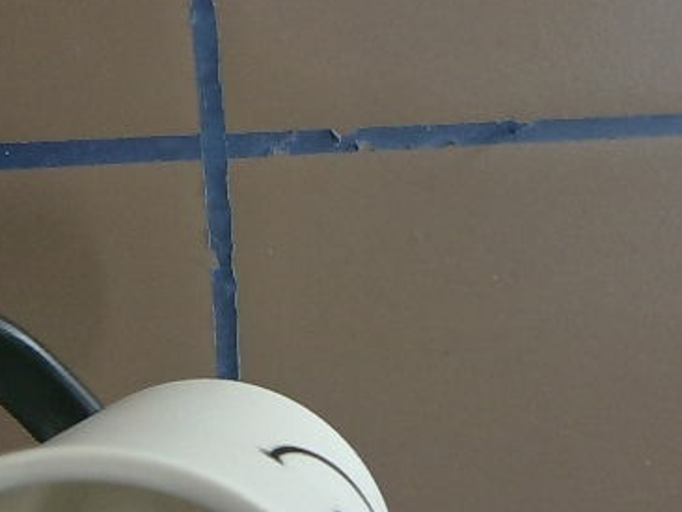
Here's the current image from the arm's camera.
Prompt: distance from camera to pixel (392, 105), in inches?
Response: 13.9 inches

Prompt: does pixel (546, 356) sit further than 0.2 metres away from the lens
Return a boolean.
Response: true

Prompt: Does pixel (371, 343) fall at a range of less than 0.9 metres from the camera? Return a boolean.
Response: true

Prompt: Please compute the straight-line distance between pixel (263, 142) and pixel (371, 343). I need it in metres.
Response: 0.091 metres

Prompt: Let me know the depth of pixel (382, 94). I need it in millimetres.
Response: 353 millimetres

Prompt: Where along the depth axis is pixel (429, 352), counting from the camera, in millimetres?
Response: 357 millimetres

